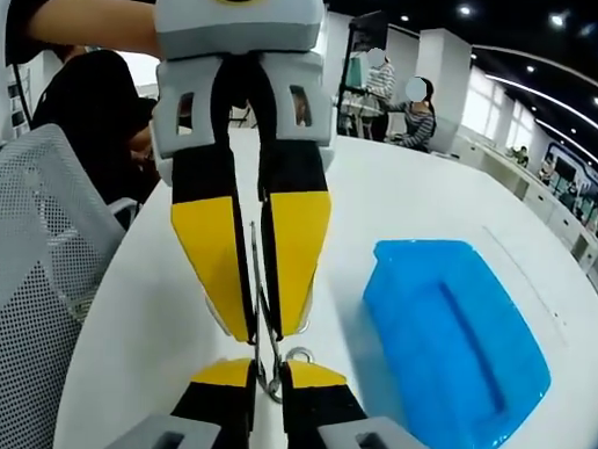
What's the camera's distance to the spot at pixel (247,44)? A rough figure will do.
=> Approximately 93 millimetres.
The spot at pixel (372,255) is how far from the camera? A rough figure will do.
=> 250 millimetres.
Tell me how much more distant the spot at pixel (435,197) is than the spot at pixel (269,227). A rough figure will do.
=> The gap is 353 millimetres.
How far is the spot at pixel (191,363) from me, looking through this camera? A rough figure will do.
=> It's roughly 127 millimetres from the lens.
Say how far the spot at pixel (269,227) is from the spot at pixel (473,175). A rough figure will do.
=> The distance is about 942 millimetres.
